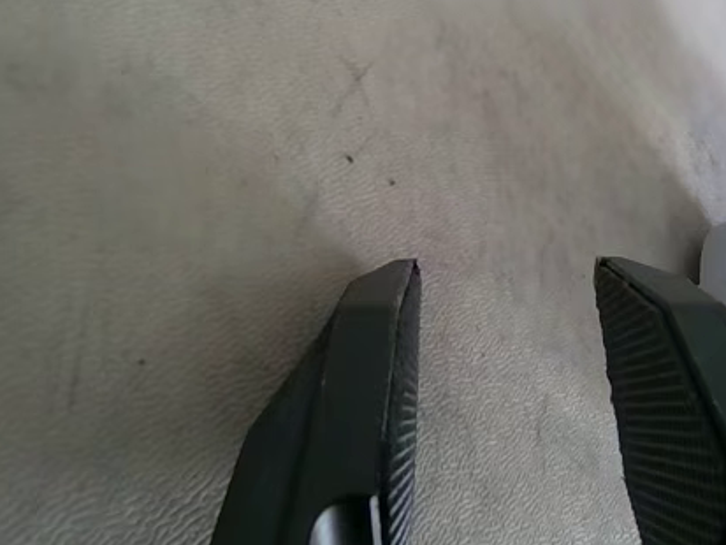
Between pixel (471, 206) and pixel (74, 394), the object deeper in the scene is pixel (471, 206).
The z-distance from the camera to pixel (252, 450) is 73 millimeters.
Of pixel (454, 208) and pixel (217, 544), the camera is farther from pixel (454, 208).
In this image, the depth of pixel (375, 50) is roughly 125 millimeters.
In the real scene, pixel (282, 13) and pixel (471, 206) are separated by 49 millimeters, point to point.
